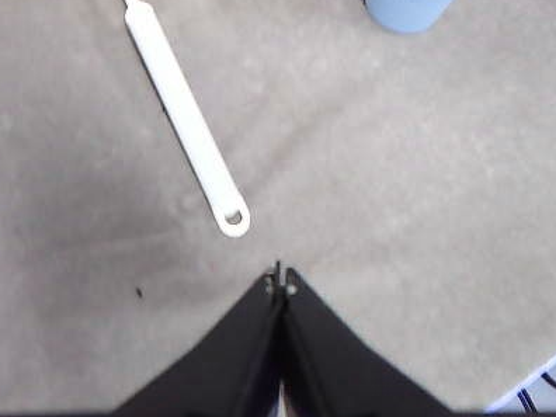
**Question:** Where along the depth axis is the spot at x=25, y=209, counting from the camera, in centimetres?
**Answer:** About 37.1 centimetres.

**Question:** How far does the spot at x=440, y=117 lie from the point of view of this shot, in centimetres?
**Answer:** Close to 43.5 centimetres.

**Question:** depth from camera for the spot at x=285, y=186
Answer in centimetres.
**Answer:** Looks like 39.8 centimetres.

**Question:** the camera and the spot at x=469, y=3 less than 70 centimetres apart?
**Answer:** Yes

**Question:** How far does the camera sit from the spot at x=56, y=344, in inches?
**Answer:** It's about 13.5 inches away.

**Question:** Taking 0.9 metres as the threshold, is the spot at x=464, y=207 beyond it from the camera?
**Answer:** No

